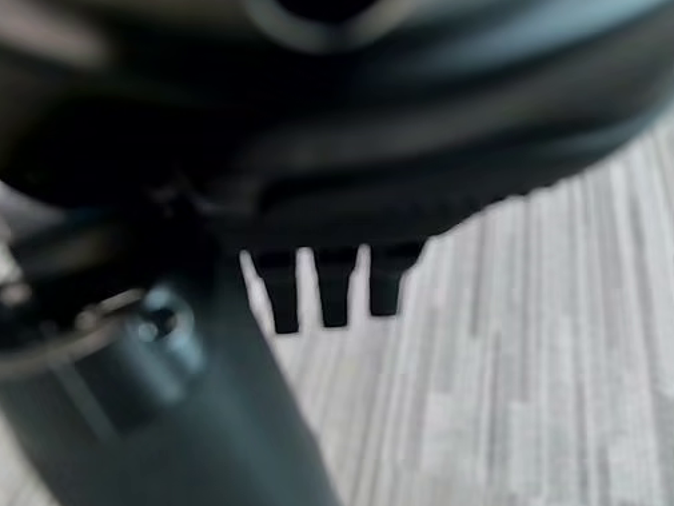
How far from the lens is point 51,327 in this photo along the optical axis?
0.218 ft

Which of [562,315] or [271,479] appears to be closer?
[271,479]

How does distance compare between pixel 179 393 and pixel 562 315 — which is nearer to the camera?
pixel 179 393

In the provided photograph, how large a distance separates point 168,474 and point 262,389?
23 mm

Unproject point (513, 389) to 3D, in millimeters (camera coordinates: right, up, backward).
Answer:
(276, -214, -621)

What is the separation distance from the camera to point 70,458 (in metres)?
0.064

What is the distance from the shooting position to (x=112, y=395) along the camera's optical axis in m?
0.062

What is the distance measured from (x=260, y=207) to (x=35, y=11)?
34 millimetres

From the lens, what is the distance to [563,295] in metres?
0.698

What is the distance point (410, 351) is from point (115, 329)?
0.658 meters

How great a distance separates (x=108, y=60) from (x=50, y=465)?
6.5 cm

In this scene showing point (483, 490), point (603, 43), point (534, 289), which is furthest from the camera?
point (534, 289)

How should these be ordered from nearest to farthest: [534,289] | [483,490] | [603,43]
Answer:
[603,43] < [483,490] < [534,289]

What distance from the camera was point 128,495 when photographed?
0.229 ft

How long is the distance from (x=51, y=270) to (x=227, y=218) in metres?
0.032

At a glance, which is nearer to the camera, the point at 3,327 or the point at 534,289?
the point at 3,327

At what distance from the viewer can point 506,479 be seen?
0.550 m

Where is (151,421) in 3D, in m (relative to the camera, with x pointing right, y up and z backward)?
(-0.032, -0.029, -0.066)

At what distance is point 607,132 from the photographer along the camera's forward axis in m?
0.059

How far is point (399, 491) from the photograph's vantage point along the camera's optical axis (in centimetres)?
55.6

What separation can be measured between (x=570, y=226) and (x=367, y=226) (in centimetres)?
82.3

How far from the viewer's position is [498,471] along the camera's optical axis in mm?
557

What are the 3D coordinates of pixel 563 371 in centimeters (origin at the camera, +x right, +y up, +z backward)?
(35.6, -18.7, -62.7)
